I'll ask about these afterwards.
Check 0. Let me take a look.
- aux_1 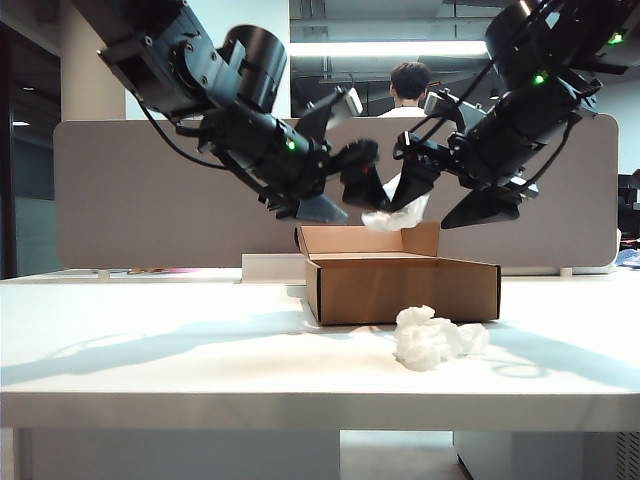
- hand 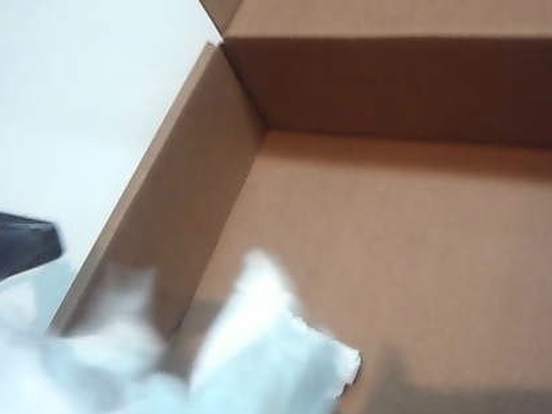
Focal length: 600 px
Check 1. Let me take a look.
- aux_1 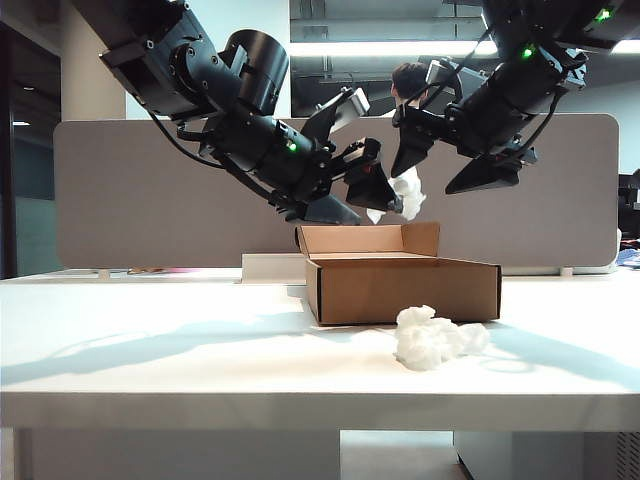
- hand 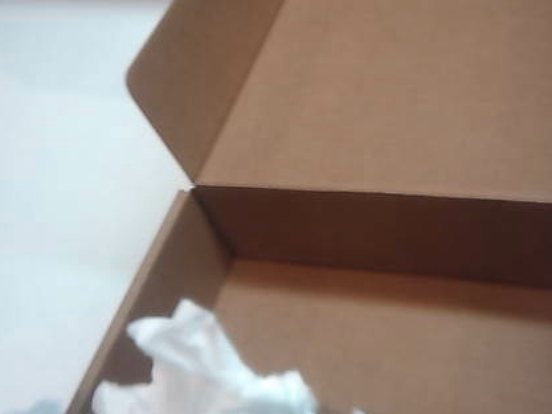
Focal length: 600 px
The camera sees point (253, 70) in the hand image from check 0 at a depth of 11 inches.
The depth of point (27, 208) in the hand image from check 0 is 14 inches.
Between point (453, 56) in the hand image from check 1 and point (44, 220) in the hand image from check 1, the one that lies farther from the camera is point (44, 220) in the hand image from check 1.
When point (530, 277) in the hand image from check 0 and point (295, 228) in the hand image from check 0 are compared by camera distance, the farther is point (295, 228) in the hand image from check 0.
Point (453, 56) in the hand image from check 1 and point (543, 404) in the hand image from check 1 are 7 inches apart.
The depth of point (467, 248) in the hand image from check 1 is 10 inches.
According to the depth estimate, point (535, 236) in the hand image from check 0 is 9 inches from the camera.
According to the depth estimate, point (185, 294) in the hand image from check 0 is 10 inches from the camera.
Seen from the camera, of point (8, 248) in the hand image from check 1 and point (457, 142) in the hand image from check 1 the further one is point (8, 248) in the hand image from check 1.
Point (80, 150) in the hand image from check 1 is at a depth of 17 inches.
